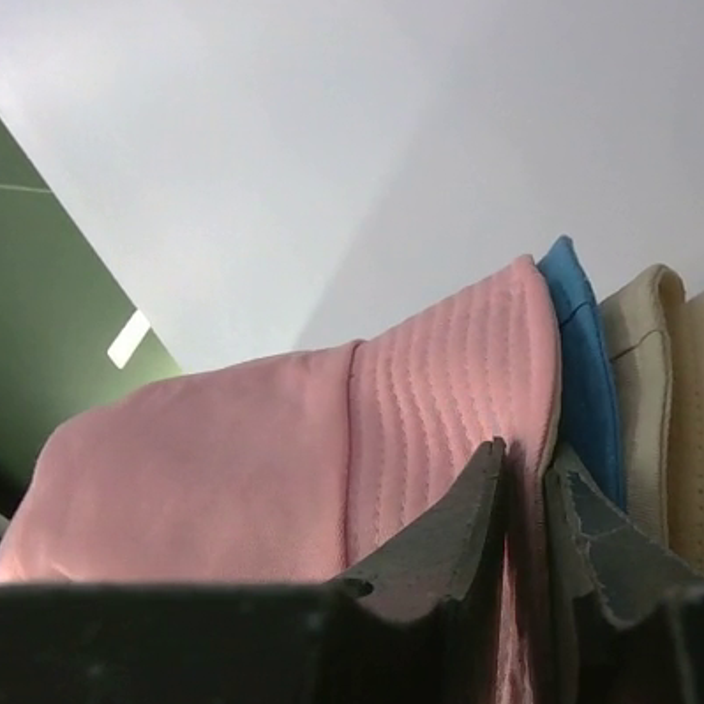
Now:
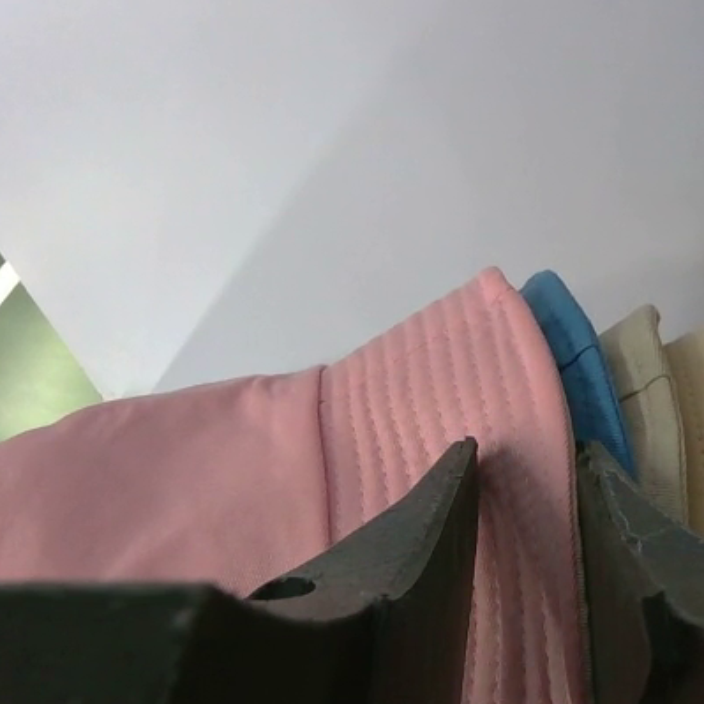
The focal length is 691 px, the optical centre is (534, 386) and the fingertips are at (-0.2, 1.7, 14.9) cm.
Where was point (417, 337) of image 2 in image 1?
[444, 317]
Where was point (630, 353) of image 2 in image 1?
[630, 311]
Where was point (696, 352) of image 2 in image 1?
[703, 314]
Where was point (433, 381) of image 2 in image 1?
[447, 355]
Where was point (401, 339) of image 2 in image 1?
[430, 319]
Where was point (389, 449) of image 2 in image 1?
[410, 421]
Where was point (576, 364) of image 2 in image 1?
[572, 321]
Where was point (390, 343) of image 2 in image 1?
[420, 322]
